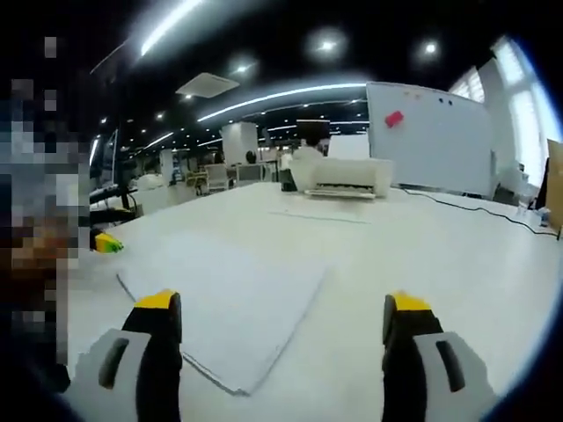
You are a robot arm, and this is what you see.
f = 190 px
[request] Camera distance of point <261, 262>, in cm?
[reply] The camera is 27.4 centimeters from point <261, 262>.
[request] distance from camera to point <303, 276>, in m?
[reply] The camera is 0.233 meters from point <303, 276>.
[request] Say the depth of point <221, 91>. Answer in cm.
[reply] 289.3 centimeters or so.
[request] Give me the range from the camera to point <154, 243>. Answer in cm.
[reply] I'd say 34.6 centimeters.
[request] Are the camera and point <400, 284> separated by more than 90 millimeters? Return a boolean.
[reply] true
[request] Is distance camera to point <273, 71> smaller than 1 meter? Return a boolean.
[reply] false
